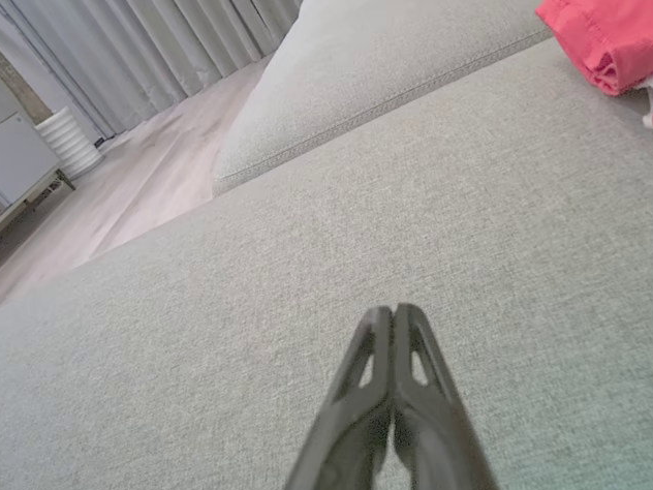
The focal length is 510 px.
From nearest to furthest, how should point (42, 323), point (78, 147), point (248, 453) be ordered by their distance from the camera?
point (248, 453) → point (42, 323) → point (78, 147)

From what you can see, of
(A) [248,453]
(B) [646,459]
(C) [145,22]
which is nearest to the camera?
(B) [646,459]

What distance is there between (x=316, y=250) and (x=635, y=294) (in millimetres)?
160

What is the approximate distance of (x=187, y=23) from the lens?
11.923 feet

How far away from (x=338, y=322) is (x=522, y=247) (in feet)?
0.277

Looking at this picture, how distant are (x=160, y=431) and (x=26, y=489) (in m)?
0.081

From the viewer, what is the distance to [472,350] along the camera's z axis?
17.6 cm

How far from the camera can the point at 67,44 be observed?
3.765 metres

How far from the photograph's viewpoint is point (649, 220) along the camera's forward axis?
0.180m

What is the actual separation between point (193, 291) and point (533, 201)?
0.200 metres

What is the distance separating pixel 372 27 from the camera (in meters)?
0.758

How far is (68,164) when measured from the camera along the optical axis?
330.6 centimetres

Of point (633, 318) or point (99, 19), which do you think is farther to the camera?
point (99, 19)

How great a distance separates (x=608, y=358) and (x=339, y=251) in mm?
146

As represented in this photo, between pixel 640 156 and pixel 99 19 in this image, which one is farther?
pixel 99 19

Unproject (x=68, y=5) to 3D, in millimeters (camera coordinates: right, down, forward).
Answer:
(-1686, -1571, 3632)

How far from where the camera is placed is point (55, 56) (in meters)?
3.807

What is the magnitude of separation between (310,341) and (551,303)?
102 mm

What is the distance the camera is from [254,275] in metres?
0.290

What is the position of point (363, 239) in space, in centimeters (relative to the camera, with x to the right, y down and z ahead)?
(1.9, -0.3, 26.4)

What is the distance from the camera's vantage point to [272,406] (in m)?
0.205

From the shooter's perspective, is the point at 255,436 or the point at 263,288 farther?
the point at 263,288

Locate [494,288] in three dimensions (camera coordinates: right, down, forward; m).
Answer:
(0.066, 0.017, 0.193)
